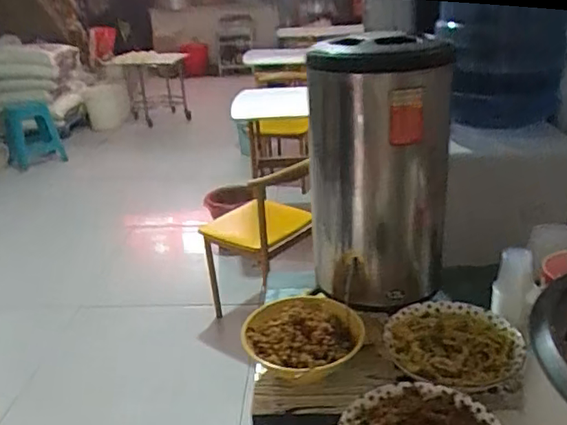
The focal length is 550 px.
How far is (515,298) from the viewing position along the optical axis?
0.826 meters

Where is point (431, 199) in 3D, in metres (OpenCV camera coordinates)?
(0.240, -0.021, 0.885)

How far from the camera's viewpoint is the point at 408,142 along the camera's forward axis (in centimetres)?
76.5

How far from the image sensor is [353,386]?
806 mm

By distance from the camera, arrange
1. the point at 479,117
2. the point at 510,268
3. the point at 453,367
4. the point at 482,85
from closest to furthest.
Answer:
the point at 453,367 < the point at 510,268 < the point at 482,85 < the point at 479,117

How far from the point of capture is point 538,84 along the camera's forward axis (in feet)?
3.941

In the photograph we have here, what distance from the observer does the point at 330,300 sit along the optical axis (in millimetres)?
893

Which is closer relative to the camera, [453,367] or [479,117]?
[453,367]

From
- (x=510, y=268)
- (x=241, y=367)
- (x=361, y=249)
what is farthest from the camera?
(x=241, y=367)

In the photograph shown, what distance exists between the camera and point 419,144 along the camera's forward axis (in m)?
0.766

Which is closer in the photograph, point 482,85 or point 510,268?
point 510,268

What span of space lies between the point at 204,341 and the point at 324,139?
148.3 centimetres

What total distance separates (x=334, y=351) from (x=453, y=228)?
1.344 feet

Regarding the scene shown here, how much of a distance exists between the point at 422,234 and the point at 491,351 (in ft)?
0.807

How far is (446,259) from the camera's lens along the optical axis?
109.8 cm

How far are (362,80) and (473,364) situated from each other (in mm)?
416

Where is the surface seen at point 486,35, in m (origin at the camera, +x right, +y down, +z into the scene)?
(0.385, -0.336, 1.032)

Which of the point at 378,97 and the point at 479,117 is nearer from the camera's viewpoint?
the point at 378,97

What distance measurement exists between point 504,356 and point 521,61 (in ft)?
2.129

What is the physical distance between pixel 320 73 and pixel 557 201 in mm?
565

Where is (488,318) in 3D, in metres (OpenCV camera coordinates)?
(0.315, 0.163, 0.835)

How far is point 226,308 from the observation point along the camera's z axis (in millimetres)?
2347

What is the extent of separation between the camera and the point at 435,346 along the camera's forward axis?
776 millimetres
